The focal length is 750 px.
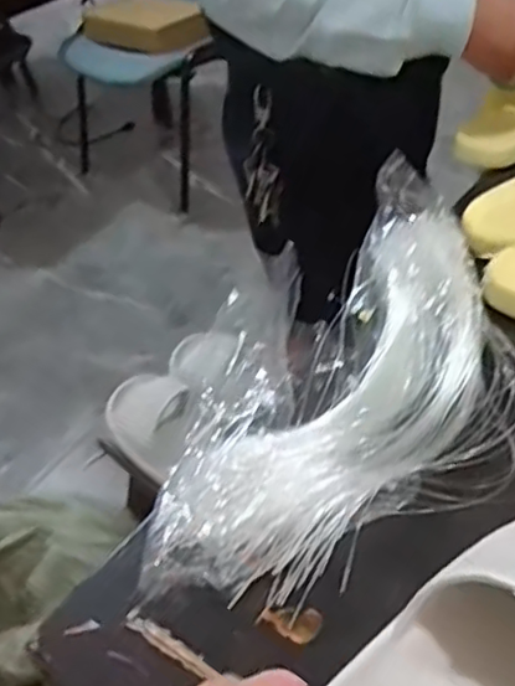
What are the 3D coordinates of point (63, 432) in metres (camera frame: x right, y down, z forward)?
(-0.534, 0.246, 2.148)

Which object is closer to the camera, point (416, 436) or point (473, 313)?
point (416, 436)

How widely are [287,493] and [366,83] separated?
0.626m

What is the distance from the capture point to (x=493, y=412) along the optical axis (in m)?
0.507

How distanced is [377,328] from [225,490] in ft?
0.673

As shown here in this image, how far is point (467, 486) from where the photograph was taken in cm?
47.6

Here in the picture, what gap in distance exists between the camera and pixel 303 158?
0.990 metres

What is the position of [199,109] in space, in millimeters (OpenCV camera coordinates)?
(-203, -825, 2650)

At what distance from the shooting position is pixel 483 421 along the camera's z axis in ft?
1.648

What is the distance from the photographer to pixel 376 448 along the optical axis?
19.00 inches

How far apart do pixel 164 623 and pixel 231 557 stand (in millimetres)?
50

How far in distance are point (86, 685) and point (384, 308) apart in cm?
33.2

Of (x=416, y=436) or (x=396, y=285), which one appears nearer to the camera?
(x=416, y=436)

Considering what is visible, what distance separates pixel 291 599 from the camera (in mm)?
424

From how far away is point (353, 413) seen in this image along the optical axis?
1.692 feet

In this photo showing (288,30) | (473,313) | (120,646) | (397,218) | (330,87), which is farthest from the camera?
(330,87)

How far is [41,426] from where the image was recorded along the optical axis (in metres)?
2.115

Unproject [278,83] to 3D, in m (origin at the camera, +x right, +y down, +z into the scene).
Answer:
(0.026, -0.318, 0.910)

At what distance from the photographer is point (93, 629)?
0.427 metres

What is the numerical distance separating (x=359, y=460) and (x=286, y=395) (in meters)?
0.089

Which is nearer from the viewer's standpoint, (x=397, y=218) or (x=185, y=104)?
(x=397, y=218)

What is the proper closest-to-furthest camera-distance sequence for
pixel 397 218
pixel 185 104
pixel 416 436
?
pixel 416 436 < pixel 397 218 < pixel 185 104

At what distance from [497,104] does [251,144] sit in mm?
321
